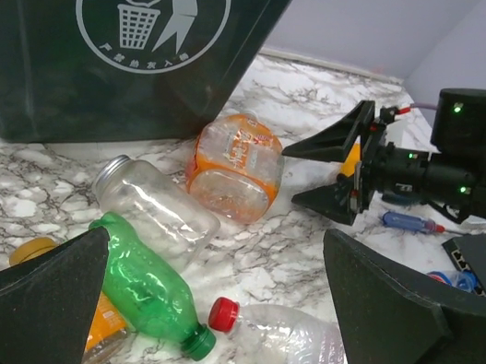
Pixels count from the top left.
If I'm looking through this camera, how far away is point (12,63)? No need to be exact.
approximately 0.30 m

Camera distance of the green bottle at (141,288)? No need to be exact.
approximately 0.31 m

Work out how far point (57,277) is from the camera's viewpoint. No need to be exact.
approximately 0.10 m

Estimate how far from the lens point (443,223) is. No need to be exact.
approximately 0.64 m

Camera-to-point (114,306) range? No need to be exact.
approximately 0.31 m

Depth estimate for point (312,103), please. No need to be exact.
approximately 0.69 m

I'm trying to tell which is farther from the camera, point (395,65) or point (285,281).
point (395,65)

